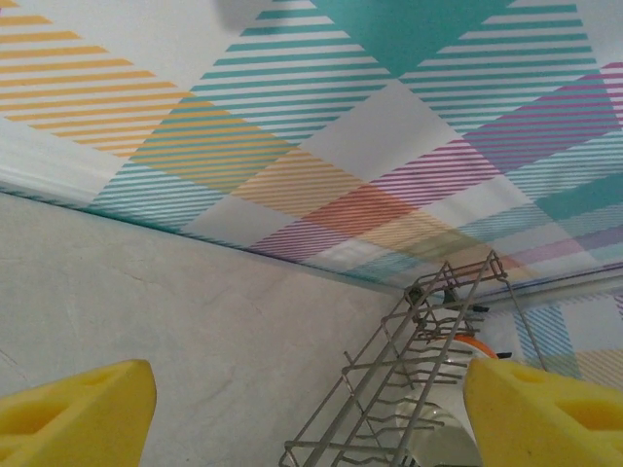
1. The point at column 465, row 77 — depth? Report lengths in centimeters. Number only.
23.0
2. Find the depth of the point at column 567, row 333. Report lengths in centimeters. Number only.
72.5
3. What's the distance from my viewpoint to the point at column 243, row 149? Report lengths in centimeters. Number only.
28.0
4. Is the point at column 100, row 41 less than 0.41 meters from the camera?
yes
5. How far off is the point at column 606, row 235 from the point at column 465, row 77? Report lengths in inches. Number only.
17.5
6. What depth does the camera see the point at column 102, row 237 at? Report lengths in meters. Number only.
0.325
